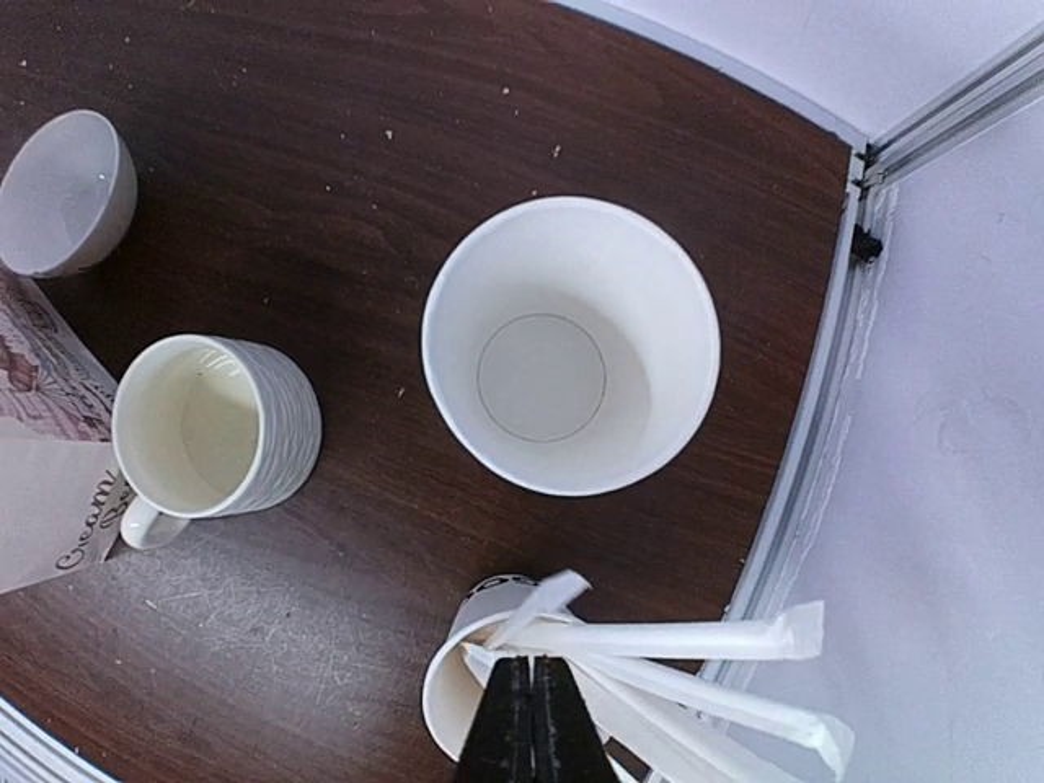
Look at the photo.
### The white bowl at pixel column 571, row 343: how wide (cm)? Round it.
9cm.

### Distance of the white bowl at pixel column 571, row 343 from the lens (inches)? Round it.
10in.

